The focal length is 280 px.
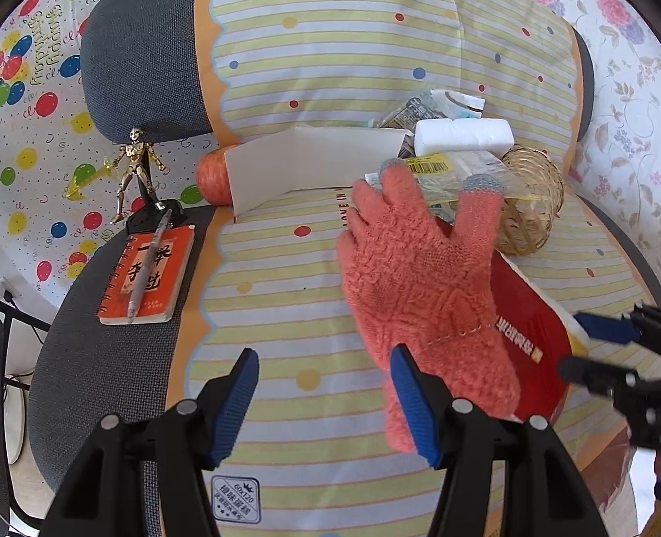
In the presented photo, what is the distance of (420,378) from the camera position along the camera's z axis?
0.086 meters

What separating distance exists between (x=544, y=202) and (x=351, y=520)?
0.847ft

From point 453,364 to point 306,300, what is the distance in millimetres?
112

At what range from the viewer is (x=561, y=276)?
209mm

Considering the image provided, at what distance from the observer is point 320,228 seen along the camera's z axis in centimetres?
25.2

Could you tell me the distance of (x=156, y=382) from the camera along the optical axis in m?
0.149

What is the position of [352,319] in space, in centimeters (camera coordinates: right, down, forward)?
(1.5, 3.4, 18.3)

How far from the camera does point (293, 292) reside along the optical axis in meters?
0.202

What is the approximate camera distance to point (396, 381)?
0.100 meters

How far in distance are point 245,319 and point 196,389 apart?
61 millimetres

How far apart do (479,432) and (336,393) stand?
0.336 ft

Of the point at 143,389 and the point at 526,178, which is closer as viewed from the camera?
the point at 143,389

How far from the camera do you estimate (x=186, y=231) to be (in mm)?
238

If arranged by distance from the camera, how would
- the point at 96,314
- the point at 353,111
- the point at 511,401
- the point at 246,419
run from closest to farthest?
the point at 511,401 → the point at 246,419 → the point at 96,314 → the point at 353,111

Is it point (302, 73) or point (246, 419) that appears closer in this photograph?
point (246, 419)

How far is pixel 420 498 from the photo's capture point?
0.339 ft

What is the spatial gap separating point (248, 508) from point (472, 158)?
12.02 inches

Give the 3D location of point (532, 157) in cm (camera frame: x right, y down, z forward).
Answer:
(21.0, -11.9, 21.4)

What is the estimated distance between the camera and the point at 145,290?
190 millimetres

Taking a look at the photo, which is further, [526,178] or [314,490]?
[526,178]

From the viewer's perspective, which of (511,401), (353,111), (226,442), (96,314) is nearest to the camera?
(226,442)

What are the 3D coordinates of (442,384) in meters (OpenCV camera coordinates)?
(0.038, 0.039, 0.082)

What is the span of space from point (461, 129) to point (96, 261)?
40.2 cm
